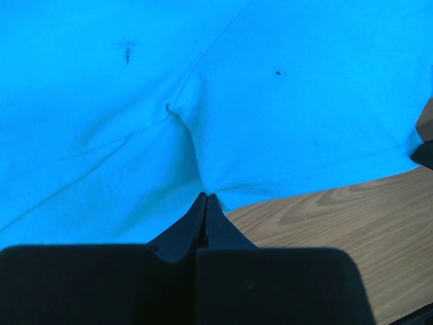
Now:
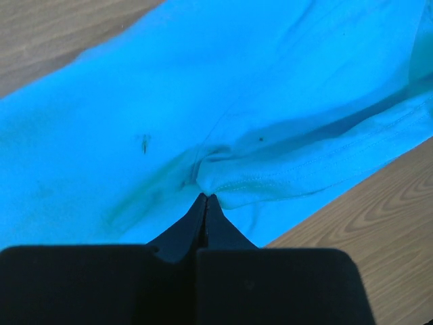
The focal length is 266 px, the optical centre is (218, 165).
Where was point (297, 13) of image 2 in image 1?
out of view
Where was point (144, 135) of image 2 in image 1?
[128, 43]
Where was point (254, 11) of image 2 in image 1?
out of view
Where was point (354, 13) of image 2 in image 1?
out of view
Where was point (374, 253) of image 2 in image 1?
[379, 219]
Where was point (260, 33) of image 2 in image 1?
out of view
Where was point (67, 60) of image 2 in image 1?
out of view
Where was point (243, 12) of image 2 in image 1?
out of view
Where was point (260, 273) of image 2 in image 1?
on the gripper
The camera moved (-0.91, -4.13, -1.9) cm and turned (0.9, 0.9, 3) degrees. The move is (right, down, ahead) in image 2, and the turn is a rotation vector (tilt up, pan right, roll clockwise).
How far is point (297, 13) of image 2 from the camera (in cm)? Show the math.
In image 1: out of view, so can't triangulate
Depth by eye ≈ 15.4 cm
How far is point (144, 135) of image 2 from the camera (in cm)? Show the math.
In image 1: (128, 43)
Lens distortion: small
With the camera's turn undone = (128, 43) rotated by (-0.9, -0.9, -3) degrees = (118, 52)
Disparity in y = 52 − 135 = -83 px
Pixels from centre = 52 − 165 = -113 px
Depth = (focal length × move down − pixels from centre × move ahead) / disparity = (266 × (-4.13) − (-113) × (-1.9)) / (-83) = (-1098.58 − 214.7) / (-83) = -1313.28 / (-83) = 15.8 cm
